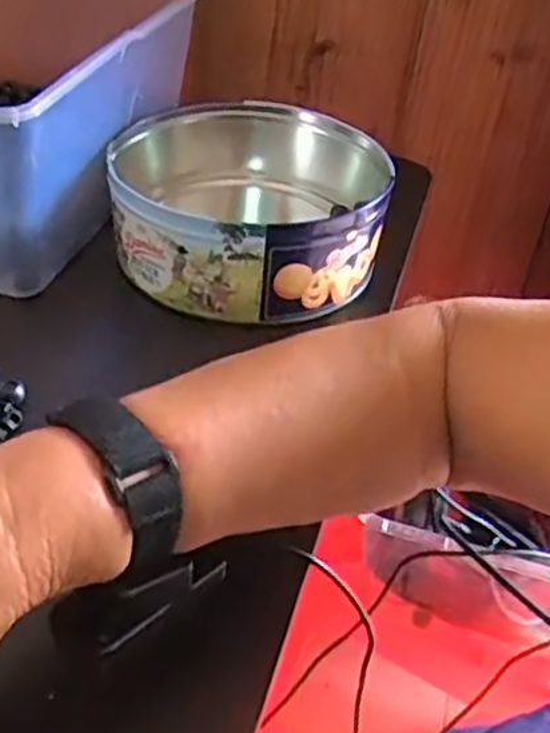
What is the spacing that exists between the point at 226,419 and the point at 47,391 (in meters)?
0.243

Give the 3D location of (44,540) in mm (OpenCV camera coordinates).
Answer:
(-77, 58, 268)

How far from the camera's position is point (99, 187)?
0.562m

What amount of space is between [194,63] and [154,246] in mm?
336

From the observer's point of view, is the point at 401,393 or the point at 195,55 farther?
the point at 195,55

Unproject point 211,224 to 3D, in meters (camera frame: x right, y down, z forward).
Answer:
(-0.038, -0.086, 0.475)

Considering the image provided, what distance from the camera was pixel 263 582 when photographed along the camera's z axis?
380 mm

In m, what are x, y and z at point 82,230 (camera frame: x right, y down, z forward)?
(-0.140, -0.099, 0.567)

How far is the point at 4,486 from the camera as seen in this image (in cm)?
27.5

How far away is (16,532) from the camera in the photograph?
266 millimetres

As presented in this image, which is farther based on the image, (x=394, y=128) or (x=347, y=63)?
(x=394, y=128)

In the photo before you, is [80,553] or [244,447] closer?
[80,553]

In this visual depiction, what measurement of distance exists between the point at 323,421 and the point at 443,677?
0.473 metres

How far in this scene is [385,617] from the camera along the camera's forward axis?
0.691 meters

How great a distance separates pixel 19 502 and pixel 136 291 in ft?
0.921

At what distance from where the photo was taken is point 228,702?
37.4 centimetres

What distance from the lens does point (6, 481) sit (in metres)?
0.276

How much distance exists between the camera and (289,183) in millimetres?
654

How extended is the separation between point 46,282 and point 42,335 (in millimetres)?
36

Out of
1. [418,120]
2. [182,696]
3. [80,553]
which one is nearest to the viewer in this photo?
[80,553]

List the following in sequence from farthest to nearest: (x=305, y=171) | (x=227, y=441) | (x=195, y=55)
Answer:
(x=195, y=55), (x=305, y=171), (x=227, y=441)

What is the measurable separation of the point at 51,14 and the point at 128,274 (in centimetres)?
30.3

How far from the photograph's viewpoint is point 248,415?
313 millimetres
